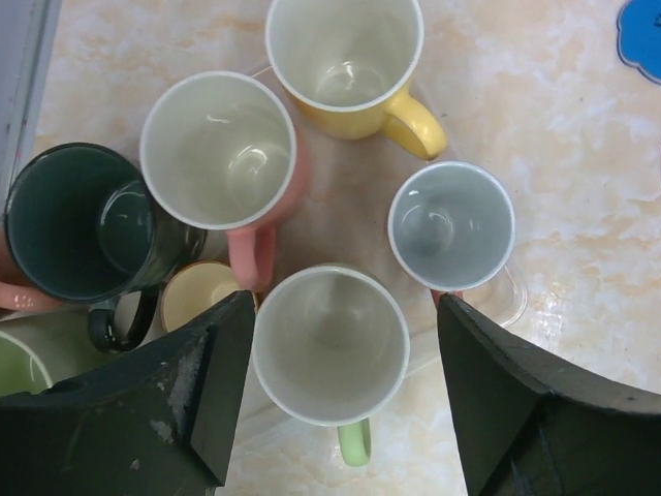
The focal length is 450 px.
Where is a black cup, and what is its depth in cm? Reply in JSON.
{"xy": [84, 221], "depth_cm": 30.9}
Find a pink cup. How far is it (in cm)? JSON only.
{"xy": [218, 150], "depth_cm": 30.6}
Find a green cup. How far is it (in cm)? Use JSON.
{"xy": [331, 346], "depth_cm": 32.4}
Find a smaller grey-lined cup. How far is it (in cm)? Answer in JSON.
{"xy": [450, 226], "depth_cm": 31.9}
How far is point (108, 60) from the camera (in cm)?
33.7
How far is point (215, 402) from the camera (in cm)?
10.6
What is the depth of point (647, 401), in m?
0.06
